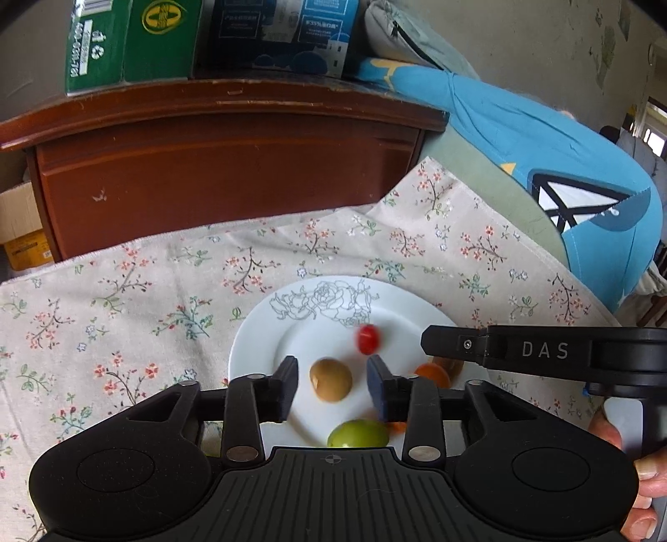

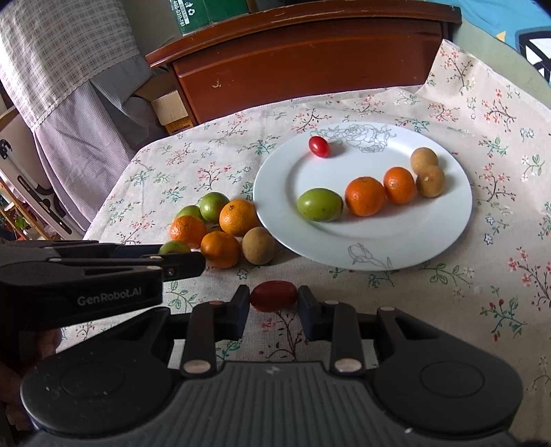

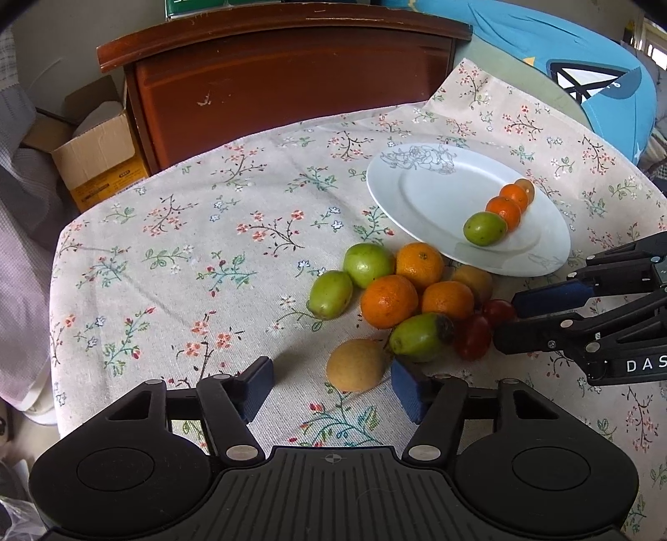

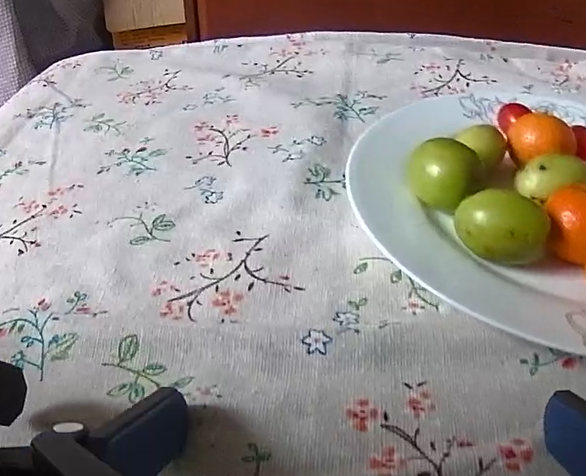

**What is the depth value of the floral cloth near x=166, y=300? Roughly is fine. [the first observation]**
~24 centimeters.

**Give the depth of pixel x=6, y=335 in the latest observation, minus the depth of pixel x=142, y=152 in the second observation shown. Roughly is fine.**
-23 centimeters.

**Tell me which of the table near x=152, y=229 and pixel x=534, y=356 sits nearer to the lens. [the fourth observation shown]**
Pixel x=534, y=356.

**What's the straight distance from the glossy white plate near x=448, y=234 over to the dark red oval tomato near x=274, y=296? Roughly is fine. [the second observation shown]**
~13 centimeters.

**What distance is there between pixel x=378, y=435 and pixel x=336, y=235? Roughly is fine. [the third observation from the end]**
~16 centimeters.

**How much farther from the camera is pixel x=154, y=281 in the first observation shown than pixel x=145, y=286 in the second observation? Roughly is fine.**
15 centimeters.

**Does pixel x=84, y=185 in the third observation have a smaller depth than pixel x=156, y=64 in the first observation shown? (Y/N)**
N.

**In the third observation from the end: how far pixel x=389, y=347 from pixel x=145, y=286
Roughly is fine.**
~10 centimeters.

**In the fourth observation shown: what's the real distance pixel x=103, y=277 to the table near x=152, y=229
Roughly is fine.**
~3 centimeters.

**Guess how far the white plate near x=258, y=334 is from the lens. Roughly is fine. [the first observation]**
~22 centimeters.

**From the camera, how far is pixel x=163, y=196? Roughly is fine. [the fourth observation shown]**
~26 centimeters.

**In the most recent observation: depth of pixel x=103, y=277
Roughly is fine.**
~21 centimeters.

